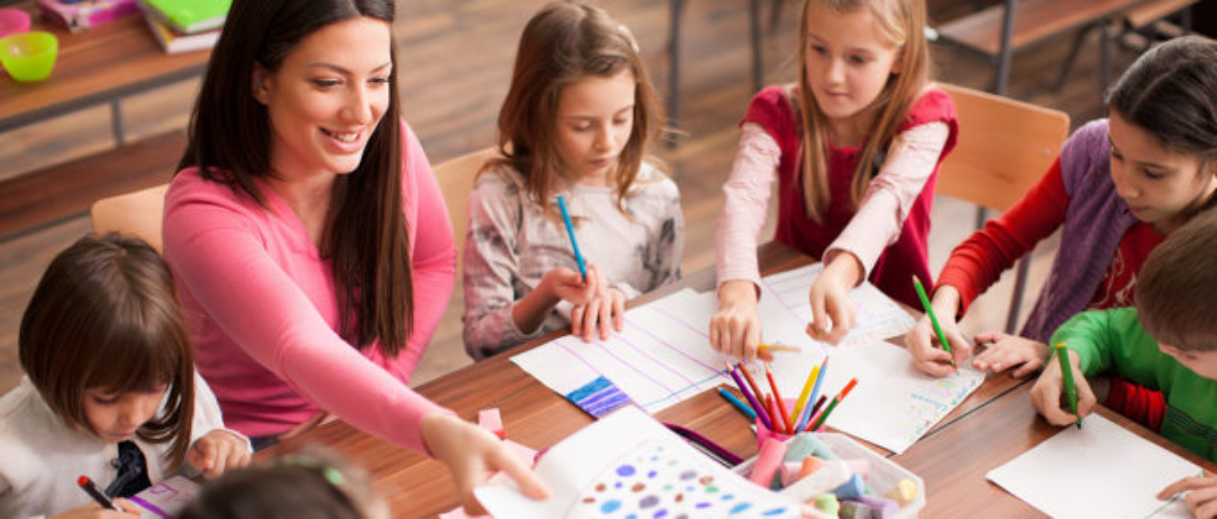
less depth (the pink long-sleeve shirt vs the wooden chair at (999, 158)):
the pink long-sleeve shirt
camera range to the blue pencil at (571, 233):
7.9 ft
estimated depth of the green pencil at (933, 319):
7.3 ft
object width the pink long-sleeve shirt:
1.4 ft
